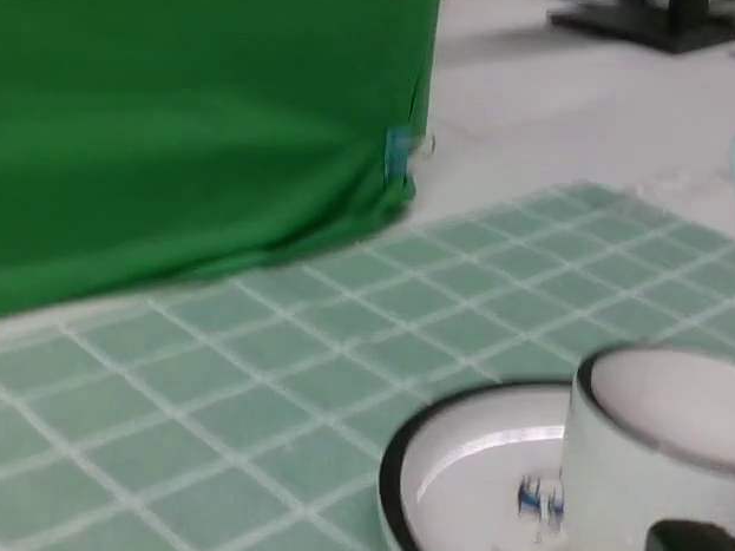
<question>Compute the depth difference, point (727, 51) minus point (635, 270).</question>
<answer>approx. 668 millimeters</answer>
<question>How far are point (30, 97) and point (48, 267) from each other?</question>
<answer>approx. 82 millimeters</answer>
<question>Which one's nearer, point (366, 264) or point (48, 267)?</question>
<answer>point (48, 267)</answer>
<question>From where this photo was taken, how far away is point (99, 300)?</question>
<answer>approx. 498 millimeters</answer>
<question>Does point (338, 294) sit beyond the 900 millimeters mark from the camera?</question>
<answer>no</answer>
<question>What's the distance to point (30, 97) from the camera position?</question>
<answer>approx. 437 millimeters</answer>
